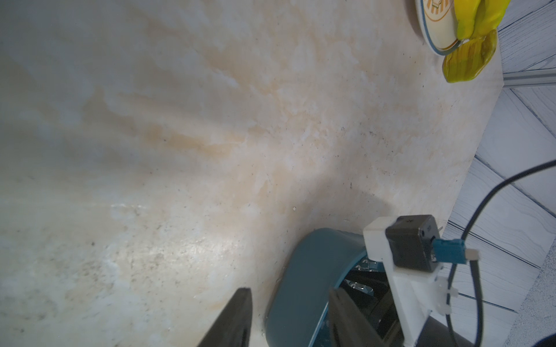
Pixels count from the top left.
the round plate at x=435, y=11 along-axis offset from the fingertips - 230 millimeters
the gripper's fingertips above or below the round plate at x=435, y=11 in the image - below
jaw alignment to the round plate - right: 182 millimeters; up: 153 millimeters
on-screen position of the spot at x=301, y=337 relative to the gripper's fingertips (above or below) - below
